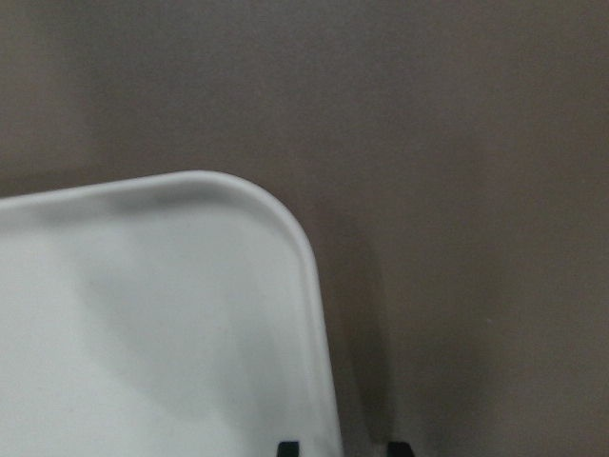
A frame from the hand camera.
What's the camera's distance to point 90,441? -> 0.154 m
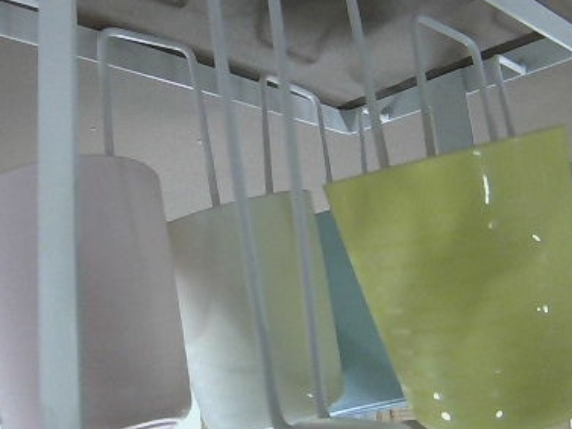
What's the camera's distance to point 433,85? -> 0.369 m
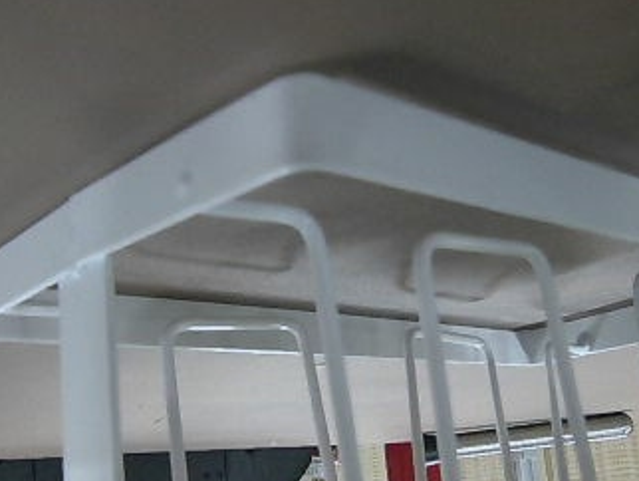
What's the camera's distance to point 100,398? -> 0.162 m
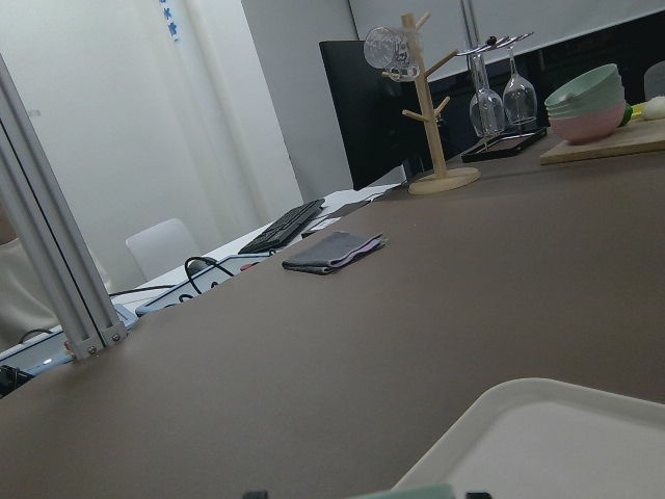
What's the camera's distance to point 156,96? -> 2.624 m
